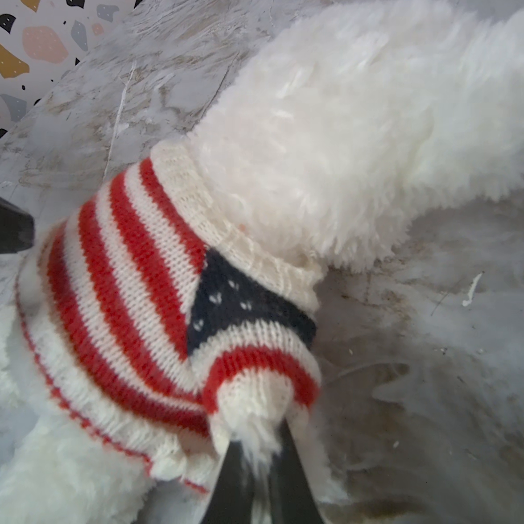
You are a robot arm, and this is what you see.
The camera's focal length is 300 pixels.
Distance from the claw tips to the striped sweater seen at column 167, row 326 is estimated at 40 mm.
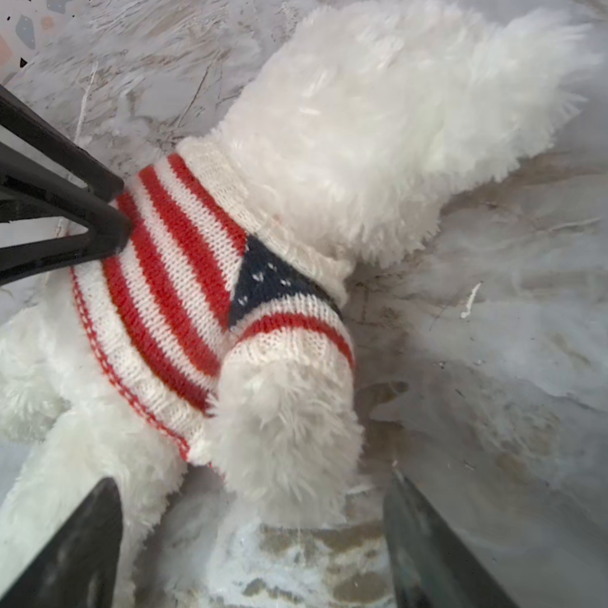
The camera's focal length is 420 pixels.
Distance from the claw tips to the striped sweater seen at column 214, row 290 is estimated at 68 mm.
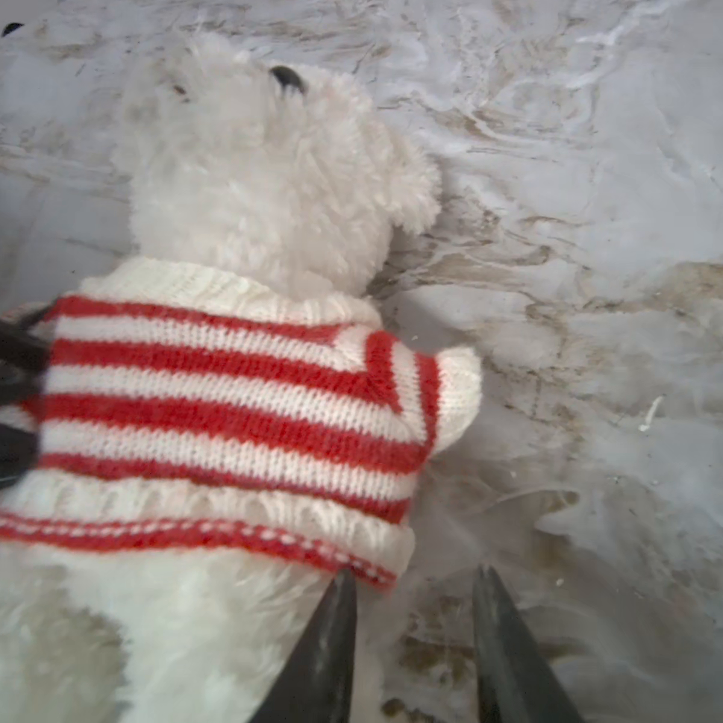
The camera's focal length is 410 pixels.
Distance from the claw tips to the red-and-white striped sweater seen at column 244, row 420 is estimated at 57 mm.
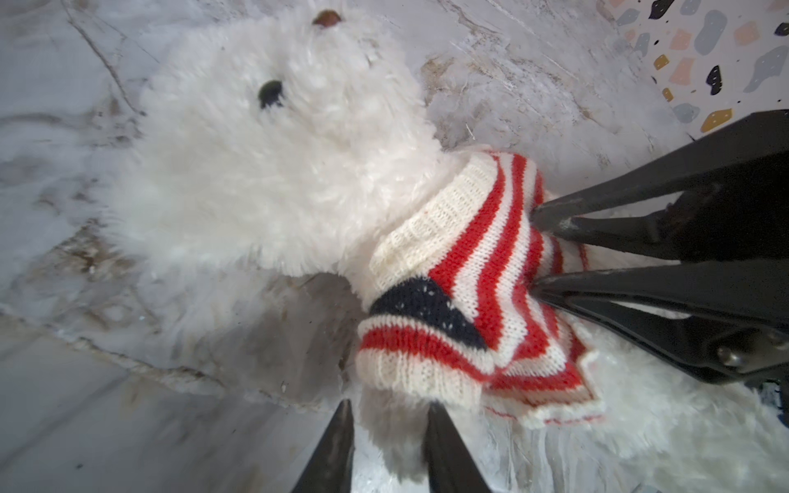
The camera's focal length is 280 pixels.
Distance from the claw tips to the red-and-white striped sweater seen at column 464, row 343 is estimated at 36 mm.
